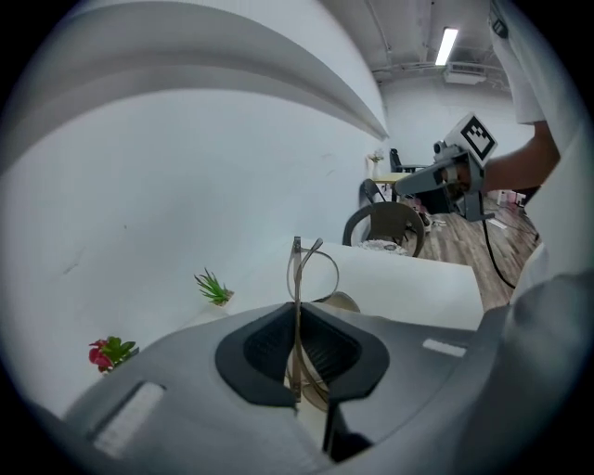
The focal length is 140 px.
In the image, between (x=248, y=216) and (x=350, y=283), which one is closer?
(x=350, y=283)

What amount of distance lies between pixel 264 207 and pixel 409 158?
4.045 meters

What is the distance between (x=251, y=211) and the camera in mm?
432

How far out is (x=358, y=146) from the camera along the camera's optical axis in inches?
47.62

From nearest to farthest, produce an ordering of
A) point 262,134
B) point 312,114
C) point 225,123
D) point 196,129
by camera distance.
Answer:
point 196,129
point 225,123
point 262,134
point 312,114

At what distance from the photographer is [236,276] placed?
16.14 inches

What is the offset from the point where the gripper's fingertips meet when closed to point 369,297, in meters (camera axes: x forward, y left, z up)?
(0.158, -0.150, -0.082)

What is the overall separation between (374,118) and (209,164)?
2.002 m

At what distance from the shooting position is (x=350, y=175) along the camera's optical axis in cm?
106.2

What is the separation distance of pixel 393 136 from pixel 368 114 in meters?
2.458

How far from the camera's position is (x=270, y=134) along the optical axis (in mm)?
439

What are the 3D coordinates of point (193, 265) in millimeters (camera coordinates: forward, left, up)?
(310, 267, -80)

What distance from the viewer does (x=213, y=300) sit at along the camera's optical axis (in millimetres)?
283

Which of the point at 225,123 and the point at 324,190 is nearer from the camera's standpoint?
the point at 225,123

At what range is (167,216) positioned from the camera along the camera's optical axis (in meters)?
0.252

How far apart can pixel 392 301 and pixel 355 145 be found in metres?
1.390

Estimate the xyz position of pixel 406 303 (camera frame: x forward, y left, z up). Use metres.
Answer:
(0.225, -0.222, -0.140)

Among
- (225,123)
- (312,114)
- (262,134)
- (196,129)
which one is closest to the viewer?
(196,129)

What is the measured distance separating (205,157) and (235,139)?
0.110m

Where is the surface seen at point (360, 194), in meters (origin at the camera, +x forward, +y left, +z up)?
(1.317, -0.646, 0.414)

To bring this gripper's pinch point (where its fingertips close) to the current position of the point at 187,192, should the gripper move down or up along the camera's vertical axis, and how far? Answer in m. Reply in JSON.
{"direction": "up", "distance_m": 0.156}

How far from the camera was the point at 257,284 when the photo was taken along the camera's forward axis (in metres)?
0.379

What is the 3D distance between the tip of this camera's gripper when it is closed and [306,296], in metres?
0.224

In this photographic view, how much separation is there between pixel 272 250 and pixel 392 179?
1.618 m

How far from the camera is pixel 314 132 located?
632mm

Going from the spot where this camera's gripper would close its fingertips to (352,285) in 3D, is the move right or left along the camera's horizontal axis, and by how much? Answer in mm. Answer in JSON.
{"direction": "right", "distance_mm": 125}

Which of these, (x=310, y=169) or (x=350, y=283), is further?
(x=310, y=169)
